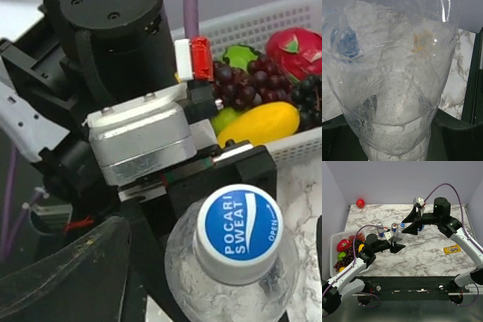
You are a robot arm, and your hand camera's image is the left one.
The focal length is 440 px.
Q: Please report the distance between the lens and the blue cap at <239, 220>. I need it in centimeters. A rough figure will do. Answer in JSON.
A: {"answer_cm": 14}
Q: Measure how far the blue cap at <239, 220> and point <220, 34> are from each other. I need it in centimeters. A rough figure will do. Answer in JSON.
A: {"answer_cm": 57}
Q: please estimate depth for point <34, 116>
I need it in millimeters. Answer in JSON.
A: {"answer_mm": 510}
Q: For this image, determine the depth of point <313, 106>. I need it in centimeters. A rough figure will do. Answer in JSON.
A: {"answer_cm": 55}
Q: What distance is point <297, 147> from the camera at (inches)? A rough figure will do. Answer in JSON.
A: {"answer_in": 21}
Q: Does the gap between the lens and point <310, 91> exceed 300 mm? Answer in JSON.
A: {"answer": true}
